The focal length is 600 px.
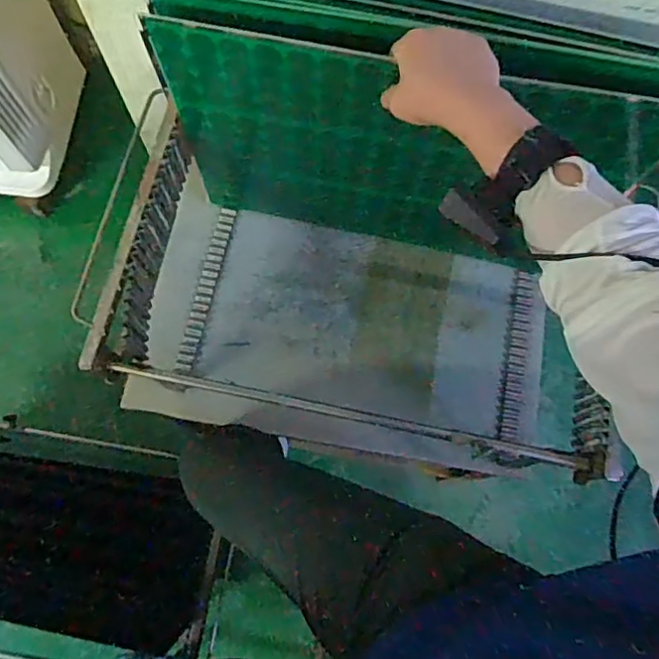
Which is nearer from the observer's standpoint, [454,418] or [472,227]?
[472,227]

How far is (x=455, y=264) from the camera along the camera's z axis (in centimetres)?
94.7

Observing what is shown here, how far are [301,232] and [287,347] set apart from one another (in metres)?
0.193

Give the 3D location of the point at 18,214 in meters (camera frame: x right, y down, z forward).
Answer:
(-0.793, -0.292, 1.511)

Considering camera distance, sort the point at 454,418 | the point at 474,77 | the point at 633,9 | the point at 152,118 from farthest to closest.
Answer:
the point at 454,418 > the point at 152,118 > the point at 633,9 > the point at 474,77

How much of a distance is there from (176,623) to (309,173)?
82.3 centimetres

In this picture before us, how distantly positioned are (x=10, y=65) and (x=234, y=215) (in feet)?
2.234

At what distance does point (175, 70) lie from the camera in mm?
645

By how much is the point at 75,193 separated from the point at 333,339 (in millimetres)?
915

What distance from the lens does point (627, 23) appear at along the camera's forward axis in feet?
2.045

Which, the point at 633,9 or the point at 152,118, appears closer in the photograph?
the point at 633,9

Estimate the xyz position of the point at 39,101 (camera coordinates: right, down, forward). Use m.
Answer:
(-0.676, -0.530, 1.379)

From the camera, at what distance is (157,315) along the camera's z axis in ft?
3.001

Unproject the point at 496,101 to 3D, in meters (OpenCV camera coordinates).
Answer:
(0.141, -0.193, 0.507)

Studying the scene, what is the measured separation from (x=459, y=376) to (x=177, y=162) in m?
0.513

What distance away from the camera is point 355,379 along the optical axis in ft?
3.032

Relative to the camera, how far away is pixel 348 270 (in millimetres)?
955

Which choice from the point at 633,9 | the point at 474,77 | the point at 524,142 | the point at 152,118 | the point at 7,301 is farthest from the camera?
the point at 7,301

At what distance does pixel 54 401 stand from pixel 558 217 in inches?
52.75

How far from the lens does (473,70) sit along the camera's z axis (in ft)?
1.759

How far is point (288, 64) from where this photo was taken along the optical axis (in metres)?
0.608

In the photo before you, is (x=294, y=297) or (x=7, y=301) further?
(x=7, y=301)

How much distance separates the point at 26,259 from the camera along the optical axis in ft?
4.886
